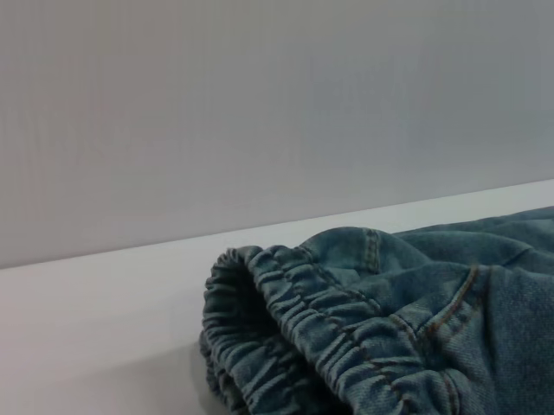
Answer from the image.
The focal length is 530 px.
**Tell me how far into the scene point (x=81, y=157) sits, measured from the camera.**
32.8 centimetres.

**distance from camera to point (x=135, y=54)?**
31.2 centimetres.

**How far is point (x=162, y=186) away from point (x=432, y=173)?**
24.5 centimetres.

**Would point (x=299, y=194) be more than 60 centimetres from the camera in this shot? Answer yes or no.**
No.

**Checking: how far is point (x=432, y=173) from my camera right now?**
47.2 centimetres.

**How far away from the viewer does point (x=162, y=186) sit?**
36.1 centimetres.

